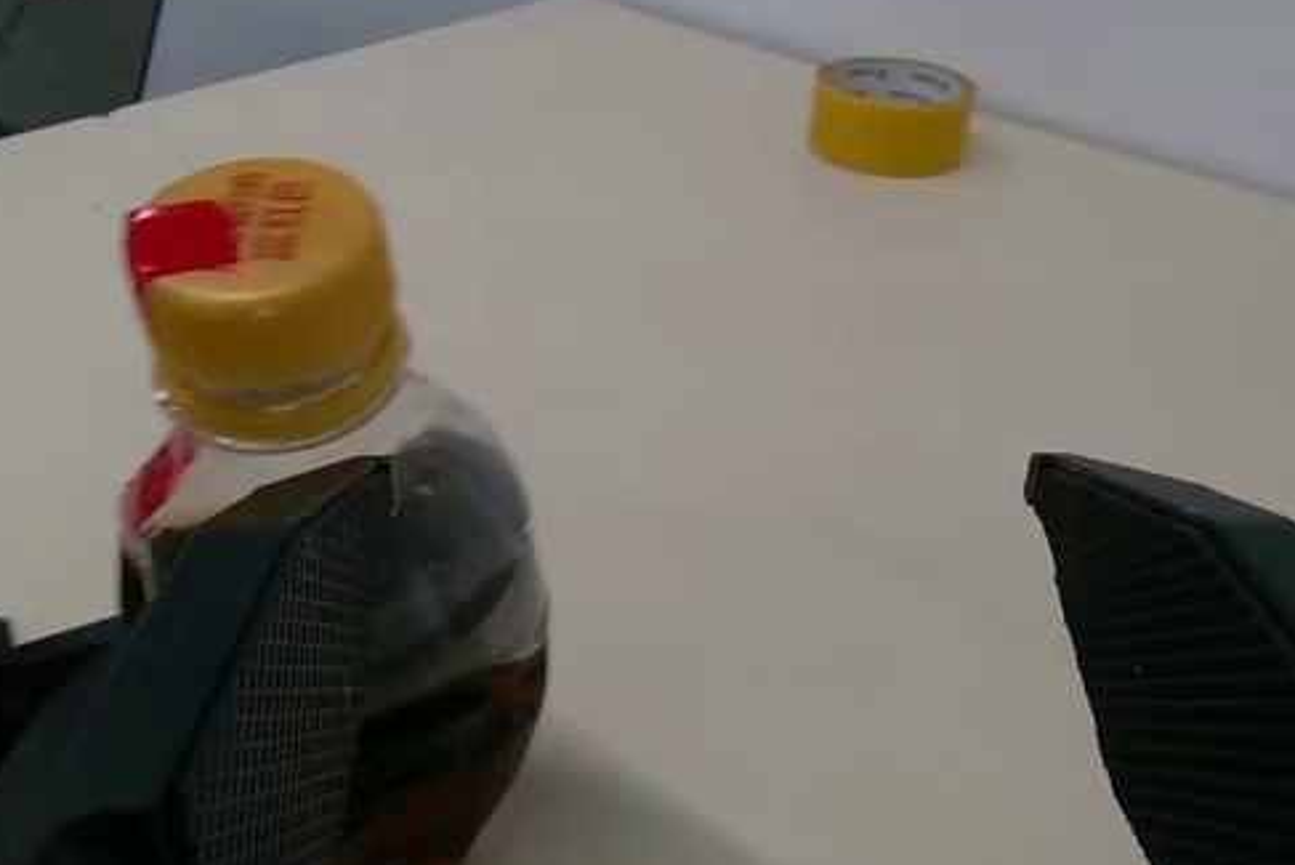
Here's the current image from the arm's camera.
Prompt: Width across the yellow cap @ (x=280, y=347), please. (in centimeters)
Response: 2.8 centimeters

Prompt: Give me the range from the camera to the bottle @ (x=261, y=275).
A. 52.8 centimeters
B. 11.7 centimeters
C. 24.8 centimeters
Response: B

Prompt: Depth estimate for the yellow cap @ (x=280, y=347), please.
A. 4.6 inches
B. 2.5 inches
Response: A

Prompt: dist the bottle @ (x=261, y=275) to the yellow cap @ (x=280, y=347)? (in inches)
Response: 0.3 inches

